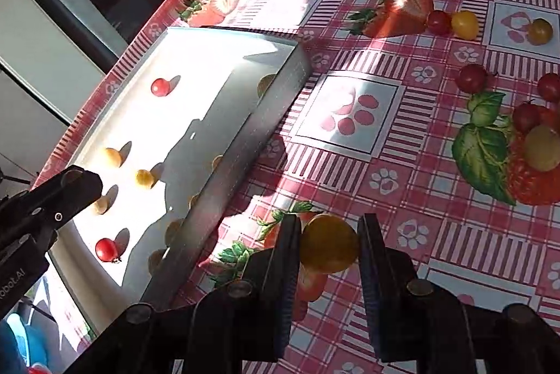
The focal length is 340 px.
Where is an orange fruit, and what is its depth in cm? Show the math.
Position in the image: (327, 244)
Endpoints: (329, 214), (329, 273)
Size in pixels = 273 - 214 = 59 px
Real size ≈ 2.2 cm
Depth = focal length × real size / size in pixels = 340 × 2.2 / 59 = 12.7 cm
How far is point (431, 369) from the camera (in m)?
0.051
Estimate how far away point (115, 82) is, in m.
0.341
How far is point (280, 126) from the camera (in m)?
0.267
